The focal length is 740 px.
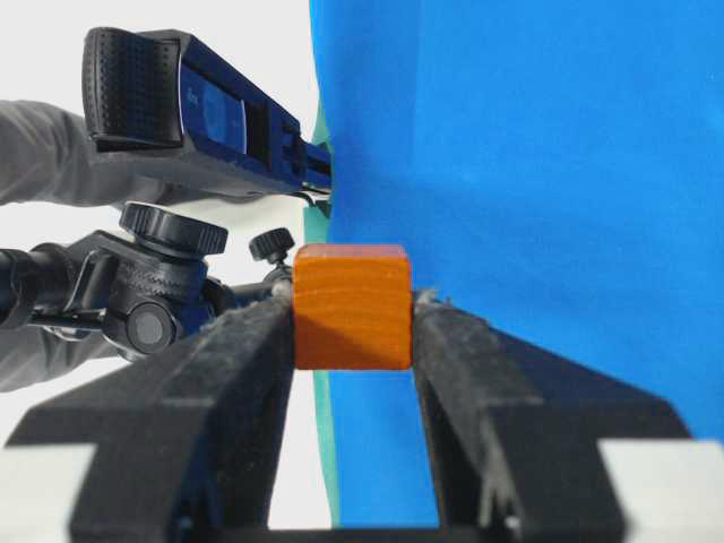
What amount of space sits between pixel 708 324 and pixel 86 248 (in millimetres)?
309

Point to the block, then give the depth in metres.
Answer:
(352, 307), 0.152 metres

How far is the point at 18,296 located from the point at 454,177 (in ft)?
0.77

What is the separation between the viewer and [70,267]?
304 millimetres

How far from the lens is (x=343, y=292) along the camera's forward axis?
151mm

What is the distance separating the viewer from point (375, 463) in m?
0.41

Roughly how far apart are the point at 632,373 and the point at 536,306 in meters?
0.06

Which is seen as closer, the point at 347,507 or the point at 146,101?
the point at 146,101

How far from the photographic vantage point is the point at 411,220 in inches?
16.35

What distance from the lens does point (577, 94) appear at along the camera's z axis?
0.40m

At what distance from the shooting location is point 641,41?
387mm

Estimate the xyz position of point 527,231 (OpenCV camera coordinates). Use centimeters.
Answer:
(9.3, -2.8, 40.4)

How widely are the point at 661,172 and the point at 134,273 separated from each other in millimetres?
271

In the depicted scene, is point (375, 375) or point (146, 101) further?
point (375, 375)

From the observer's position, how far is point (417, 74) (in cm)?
41.3

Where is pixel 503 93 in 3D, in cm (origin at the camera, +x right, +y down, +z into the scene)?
(8.1, -10.4, 40.5)

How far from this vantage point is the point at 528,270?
404 mm
